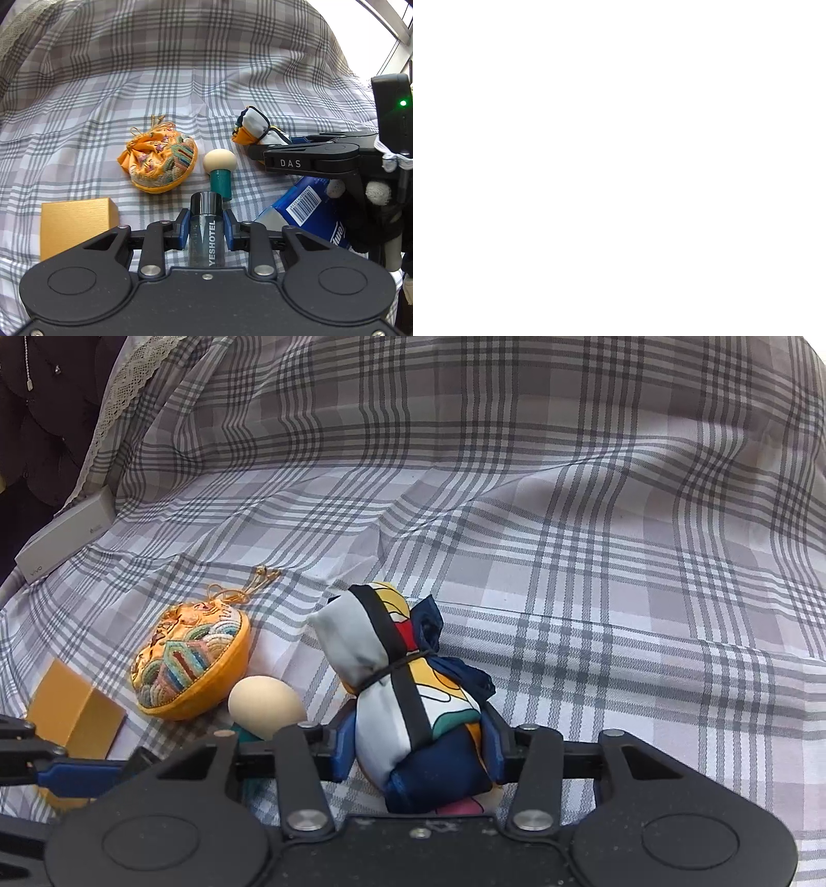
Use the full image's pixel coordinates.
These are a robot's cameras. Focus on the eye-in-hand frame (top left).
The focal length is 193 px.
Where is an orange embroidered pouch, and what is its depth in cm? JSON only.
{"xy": [160, 161], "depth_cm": 18.4}
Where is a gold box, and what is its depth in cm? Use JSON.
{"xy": [75, 225], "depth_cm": 14.5}
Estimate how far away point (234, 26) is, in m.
0.320
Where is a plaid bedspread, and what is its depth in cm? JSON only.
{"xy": [181, 77], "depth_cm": 34.2}
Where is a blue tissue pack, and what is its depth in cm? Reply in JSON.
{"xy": [307, 212], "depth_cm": 15.9}
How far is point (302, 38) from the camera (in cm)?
35.1
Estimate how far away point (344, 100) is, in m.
0.406
